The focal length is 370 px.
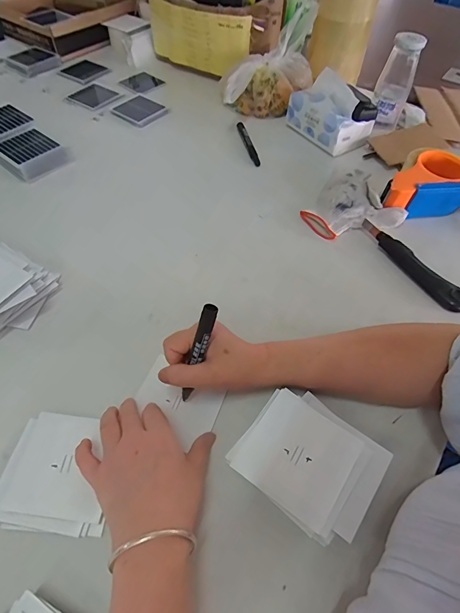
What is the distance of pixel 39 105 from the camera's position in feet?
2.44

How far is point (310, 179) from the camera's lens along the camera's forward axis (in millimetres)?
618

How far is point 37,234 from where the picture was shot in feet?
2.26

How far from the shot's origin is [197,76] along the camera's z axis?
2.674 ft

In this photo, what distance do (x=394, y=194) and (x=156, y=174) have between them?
41.2 centimetres

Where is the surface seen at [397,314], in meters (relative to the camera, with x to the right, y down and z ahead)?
(0.218, 0.011, 0.477)

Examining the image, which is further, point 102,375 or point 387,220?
point 387,220

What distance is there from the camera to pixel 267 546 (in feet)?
1.05

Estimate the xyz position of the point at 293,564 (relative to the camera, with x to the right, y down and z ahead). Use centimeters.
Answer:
(5.5, 22.3, 31.7)

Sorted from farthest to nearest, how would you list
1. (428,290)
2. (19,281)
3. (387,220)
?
(387,220)
(428,290)
(19,281)

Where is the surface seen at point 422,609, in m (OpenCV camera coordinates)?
(0.116, 0.183, 0.220)

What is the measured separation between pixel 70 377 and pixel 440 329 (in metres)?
0.41

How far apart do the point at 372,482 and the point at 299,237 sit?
0.35 meters

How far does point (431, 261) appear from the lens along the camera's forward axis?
0.51 metres

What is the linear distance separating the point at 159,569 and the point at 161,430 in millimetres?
99

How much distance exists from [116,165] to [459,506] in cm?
68.5

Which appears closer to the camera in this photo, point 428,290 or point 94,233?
point 428,290

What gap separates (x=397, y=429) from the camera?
0.39 m

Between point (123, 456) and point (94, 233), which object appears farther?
point (94, 233)

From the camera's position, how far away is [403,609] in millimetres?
228

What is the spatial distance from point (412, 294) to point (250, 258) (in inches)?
9.01

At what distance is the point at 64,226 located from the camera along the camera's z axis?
2.297 feet

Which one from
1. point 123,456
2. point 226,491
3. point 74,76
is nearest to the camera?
point 123,456
